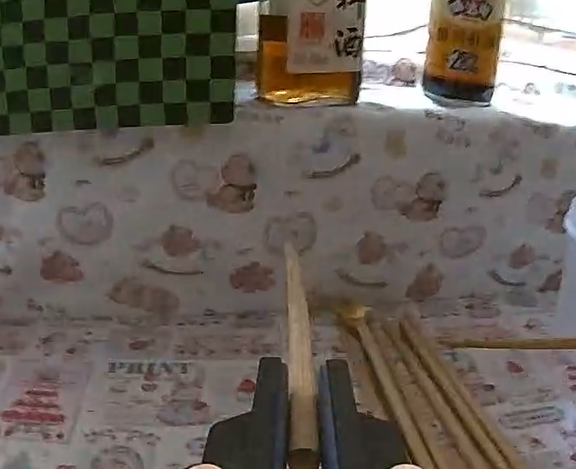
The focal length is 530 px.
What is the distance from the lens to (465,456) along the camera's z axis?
0.822 feet

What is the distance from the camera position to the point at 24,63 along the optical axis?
259 millimetres

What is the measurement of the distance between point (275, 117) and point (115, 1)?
0.120 meters

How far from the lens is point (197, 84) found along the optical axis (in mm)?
284

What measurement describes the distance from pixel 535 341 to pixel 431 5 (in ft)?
0.840

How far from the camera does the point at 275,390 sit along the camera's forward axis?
4.15 inches

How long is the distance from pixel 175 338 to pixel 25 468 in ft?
0.458

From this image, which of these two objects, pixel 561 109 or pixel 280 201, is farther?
pixel 561 109

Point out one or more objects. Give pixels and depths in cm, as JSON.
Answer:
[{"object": "green checkered board", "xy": [91, 22], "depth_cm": 25.7}, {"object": "patterned tablecloth", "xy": [39, 439], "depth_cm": 25.0}]

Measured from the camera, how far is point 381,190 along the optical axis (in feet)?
1.158

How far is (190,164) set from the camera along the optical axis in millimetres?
318

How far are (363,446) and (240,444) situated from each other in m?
0.021

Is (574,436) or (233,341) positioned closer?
(574,436)

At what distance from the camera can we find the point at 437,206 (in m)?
0.364

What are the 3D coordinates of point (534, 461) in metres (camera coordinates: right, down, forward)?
(0.132, 0.122, 0.245)

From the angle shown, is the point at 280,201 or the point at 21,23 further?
the point at 280,201

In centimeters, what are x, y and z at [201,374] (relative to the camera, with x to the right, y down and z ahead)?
(-5.3, 8.5, 31.4)

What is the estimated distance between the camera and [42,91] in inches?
10.59
